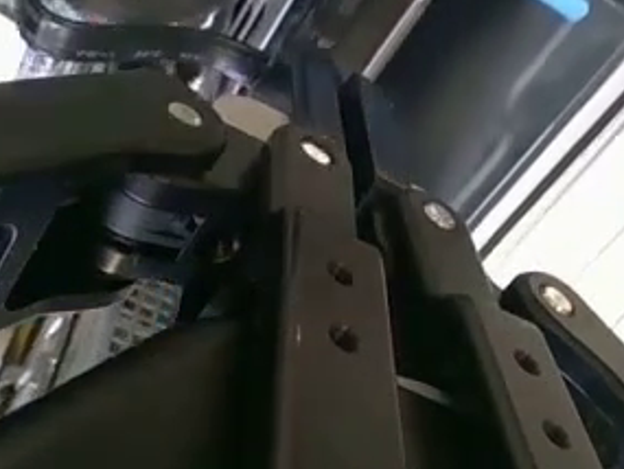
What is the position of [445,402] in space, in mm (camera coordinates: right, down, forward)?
(14, 18, 96)

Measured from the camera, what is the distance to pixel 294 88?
146 millimetres

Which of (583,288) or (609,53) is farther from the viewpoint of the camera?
(583,288)

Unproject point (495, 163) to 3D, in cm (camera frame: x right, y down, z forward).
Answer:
(4.8, -1.9, 22.9)

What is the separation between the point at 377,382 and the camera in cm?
8.3

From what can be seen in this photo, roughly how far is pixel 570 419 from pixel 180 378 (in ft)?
0.131

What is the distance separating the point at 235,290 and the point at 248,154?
0.024m

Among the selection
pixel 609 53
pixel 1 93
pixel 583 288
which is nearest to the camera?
pixel 1 93

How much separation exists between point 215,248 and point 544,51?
14.9 centimetres

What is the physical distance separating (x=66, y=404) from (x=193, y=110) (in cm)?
4.9

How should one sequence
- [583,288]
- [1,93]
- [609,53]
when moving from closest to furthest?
[1,93]
[609,53]
[583,288]

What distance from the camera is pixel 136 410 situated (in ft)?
0.252

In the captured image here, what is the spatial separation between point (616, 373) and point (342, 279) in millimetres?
39

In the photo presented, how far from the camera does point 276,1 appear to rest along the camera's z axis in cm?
21.3

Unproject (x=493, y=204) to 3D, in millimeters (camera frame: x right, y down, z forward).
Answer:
(46, -8, 219)

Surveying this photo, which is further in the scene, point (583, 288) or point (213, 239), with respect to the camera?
point (583, 288)

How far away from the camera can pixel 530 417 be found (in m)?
0.088

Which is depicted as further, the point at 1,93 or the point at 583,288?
the point at 583,288

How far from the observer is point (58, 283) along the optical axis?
0.106 meters

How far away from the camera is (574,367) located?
11.3cm

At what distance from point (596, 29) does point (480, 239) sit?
0.195 ft

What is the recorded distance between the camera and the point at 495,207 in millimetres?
218

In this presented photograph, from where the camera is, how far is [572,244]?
17.25 inches
